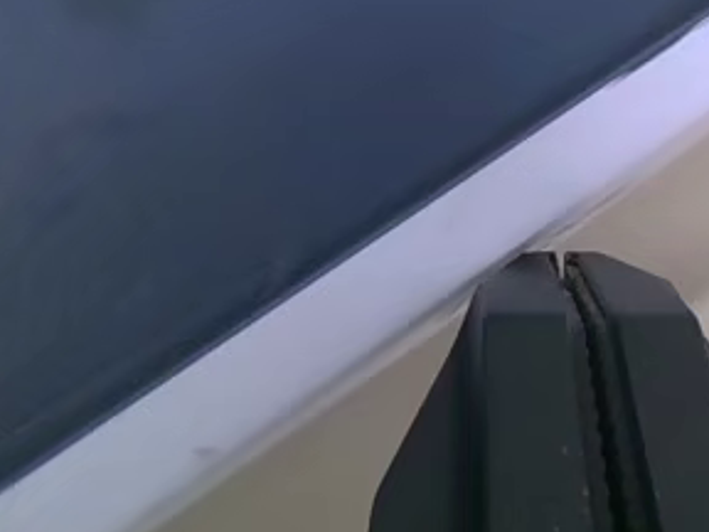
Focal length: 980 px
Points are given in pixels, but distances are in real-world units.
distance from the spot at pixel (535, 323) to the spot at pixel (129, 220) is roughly 3.9 cm
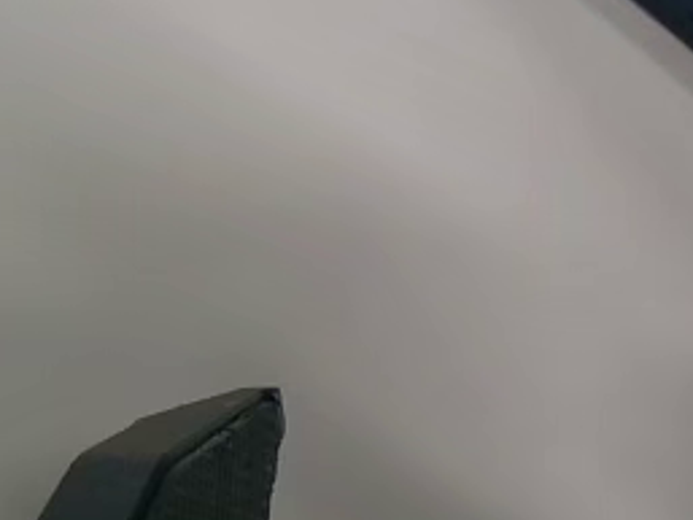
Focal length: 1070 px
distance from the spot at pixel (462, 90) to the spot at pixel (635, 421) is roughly 5.3 cm
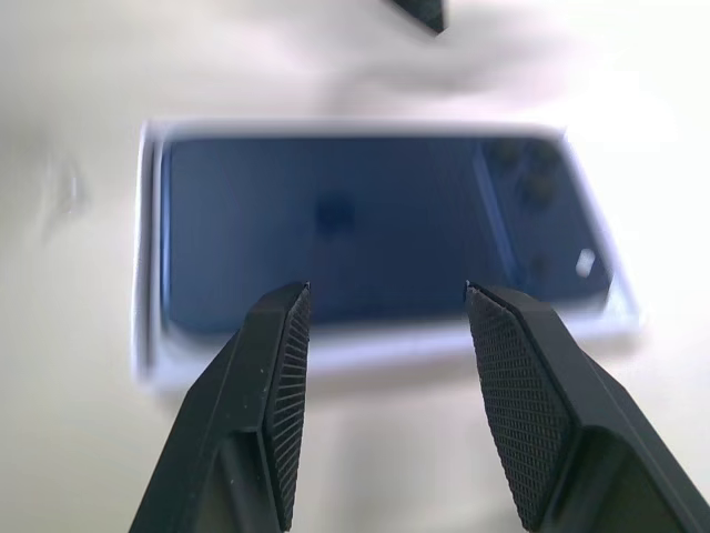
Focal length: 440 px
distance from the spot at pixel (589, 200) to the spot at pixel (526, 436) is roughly 15.2 cm
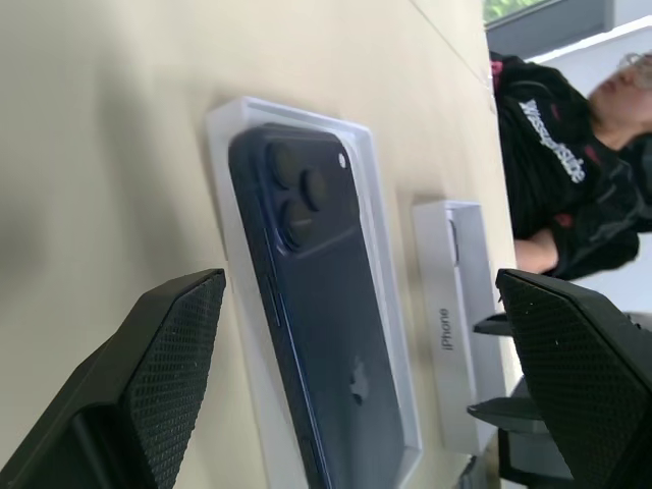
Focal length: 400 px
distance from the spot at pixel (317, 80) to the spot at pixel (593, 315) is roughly 16.6 cm
